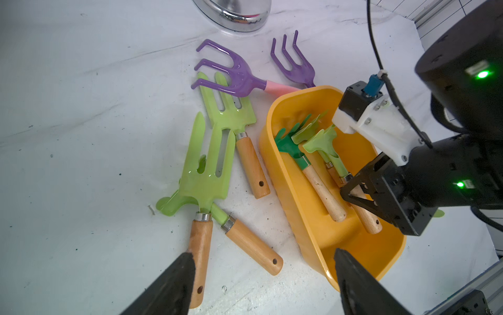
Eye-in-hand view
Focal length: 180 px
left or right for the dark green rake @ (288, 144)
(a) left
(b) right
b
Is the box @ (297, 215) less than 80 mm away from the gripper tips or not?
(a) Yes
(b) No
b
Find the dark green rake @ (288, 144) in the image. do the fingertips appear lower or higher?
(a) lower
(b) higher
a
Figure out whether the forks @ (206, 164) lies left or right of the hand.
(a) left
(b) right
a
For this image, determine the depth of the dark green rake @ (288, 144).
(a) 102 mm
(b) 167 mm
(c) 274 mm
c
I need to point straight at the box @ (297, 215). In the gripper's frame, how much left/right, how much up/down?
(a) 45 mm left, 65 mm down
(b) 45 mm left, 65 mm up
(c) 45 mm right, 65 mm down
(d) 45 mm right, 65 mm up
c
